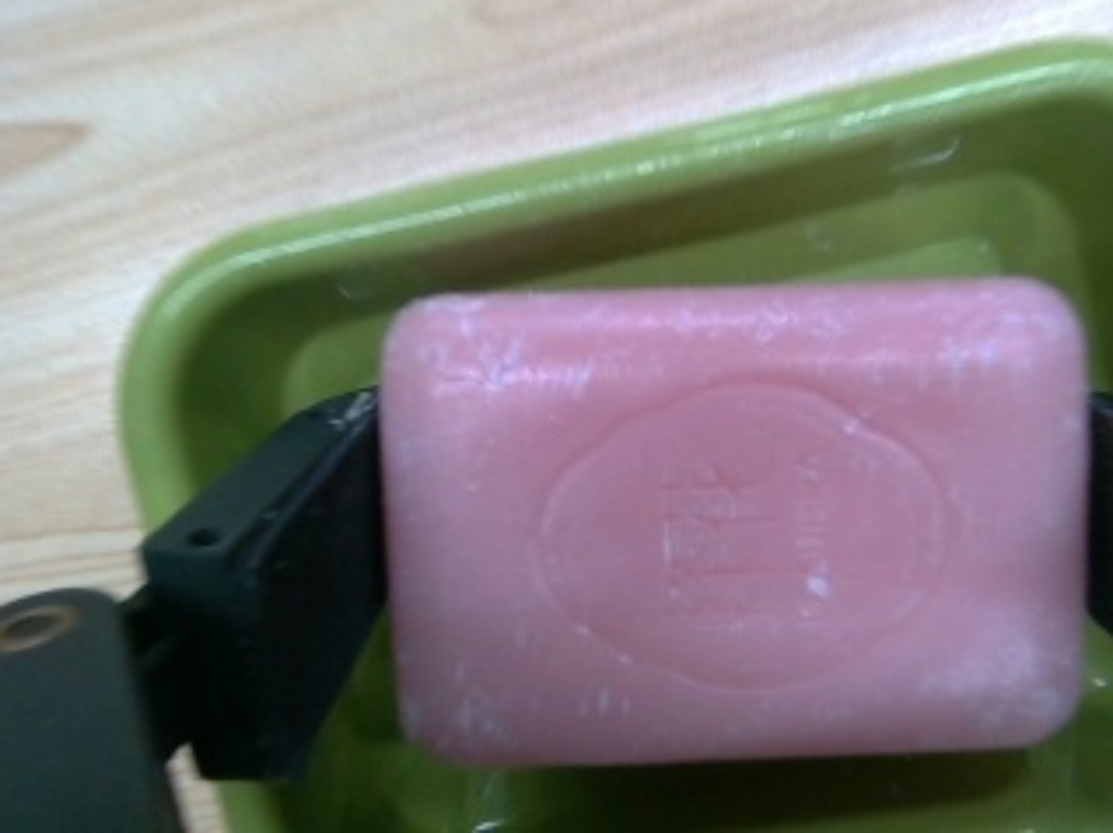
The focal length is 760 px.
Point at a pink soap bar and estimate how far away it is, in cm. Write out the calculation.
Pixel: (736, 488)
Endpoints: (392, 534), (1084, 513)
Span in the image = √((1084 - 392)² + (534 - 513)²) = 692 px
Actual span ≈ 6.9 cm
Depth = focal length × actual span / span in the image = 760 × 6.9 / 692 = 7.6 cm
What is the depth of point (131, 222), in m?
0.117
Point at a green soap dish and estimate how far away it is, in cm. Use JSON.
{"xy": [1041, 159], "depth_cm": 9.1}
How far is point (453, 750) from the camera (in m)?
0.077
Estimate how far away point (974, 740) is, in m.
0.076
